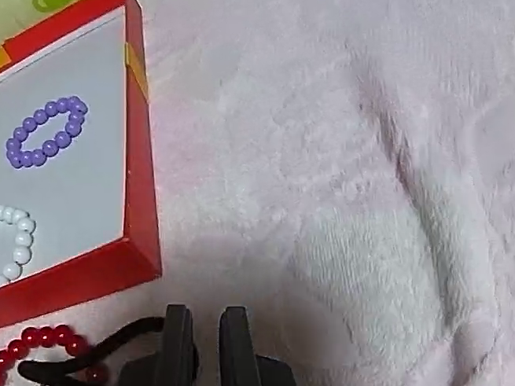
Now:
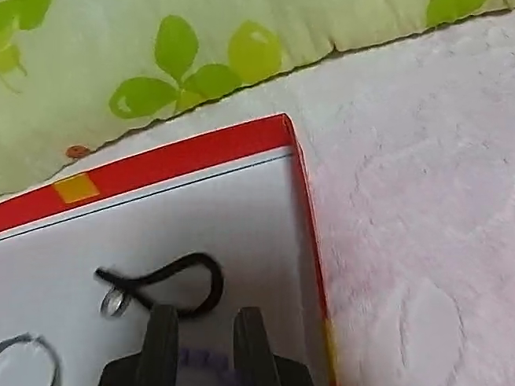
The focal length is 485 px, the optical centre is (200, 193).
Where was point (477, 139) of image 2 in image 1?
out of view
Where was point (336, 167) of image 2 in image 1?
[173, 6]
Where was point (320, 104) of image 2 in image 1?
out of view
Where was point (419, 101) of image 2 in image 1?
out of view
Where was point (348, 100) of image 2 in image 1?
out of view
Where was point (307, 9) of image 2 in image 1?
out of view
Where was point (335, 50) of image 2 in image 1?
out of view
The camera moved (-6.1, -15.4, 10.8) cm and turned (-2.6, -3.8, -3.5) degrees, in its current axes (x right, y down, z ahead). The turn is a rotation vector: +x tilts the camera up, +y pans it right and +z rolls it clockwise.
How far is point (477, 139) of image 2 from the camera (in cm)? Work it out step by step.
Same point in image 1: out of view, so can't triangulate
Estimated depth ≈ 22.9 cm
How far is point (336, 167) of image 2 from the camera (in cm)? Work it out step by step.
Same point in image 1: (173, 6)
Lens distortion: too large to triangulate
Estimated depth ≈ 25.6 cm
